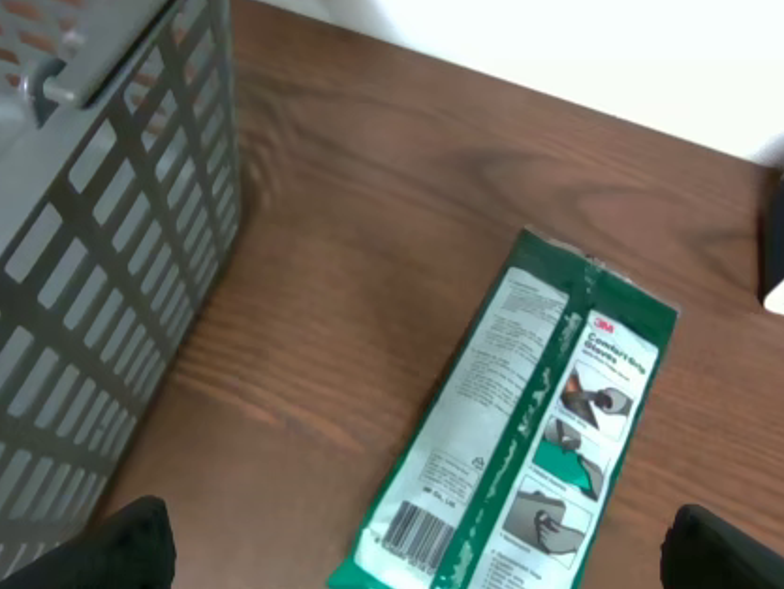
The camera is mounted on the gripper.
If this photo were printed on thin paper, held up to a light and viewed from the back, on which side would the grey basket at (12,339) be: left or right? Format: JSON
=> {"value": "right"}
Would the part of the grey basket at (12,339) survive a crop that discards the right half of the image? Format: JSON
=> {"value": "yes"}
